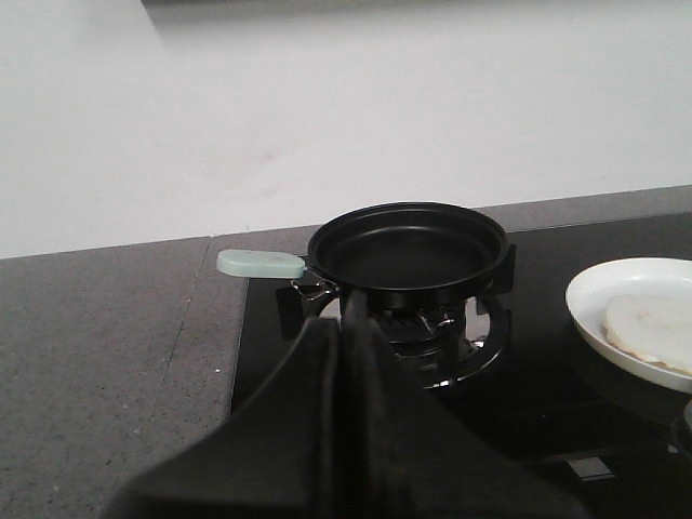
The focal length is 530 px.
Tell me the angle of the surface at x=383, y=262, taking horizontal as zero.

7 deg

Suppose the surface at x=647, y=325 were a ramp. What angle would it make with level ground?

10 deg

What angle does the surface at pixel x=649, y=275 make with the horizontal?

32 deg

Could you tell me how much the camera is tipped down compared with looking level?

27 deg

